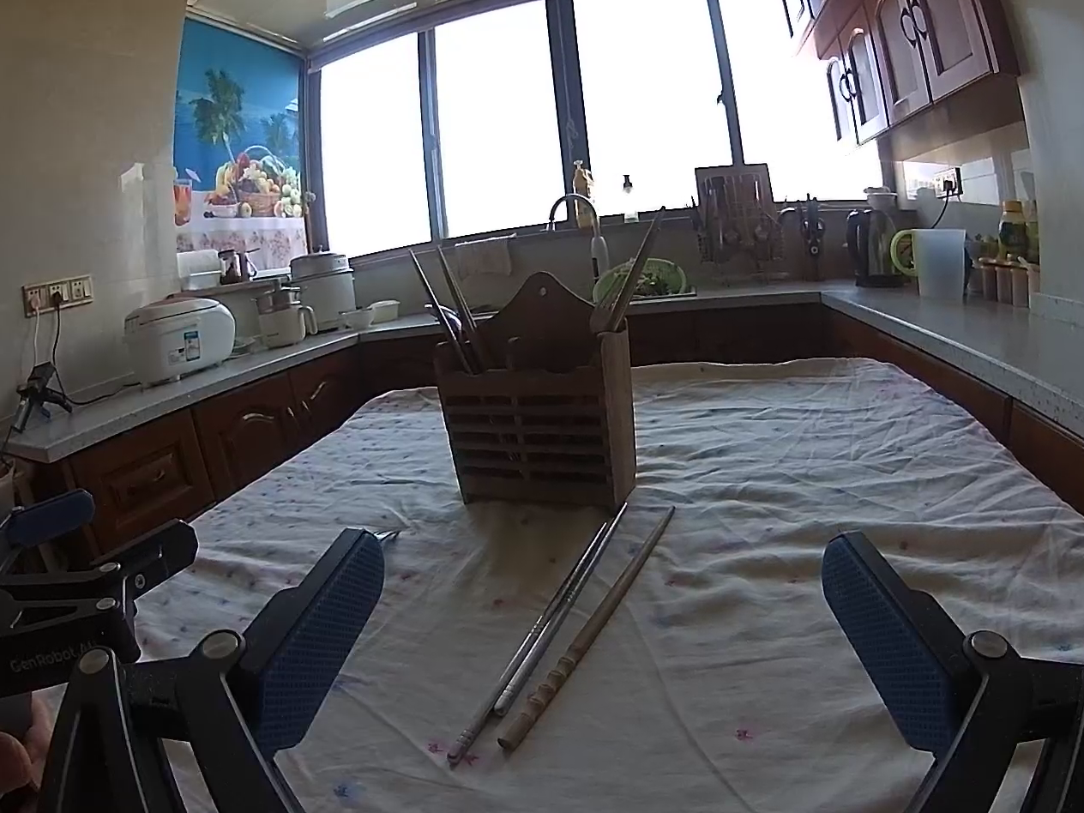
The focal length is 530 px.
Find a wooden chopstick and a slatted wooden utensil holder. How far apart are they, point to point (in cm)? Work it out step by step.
Wooden chopstick: at (509, 741), depth: about 18.5 cm
Slatted wooden utensil holder: at (543, 427), depth: about 40.0 cm
Offset in the image plane: about 11.8 cm
Depth offset = 40.0 - 18.5 = 21.5 cm
Straight-line distance = sqrt(offset in the image plane^2 + depth offset^2) = sqrt(11.8^2 + 21.5^2) = 24.5 cm
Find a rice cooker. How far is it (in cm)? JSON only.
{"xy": [176, 338], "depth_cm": 107.1}
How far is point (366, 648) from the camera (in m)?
0.252
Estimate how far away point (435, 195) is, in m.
2.210
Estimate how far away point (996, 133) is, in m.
1.024
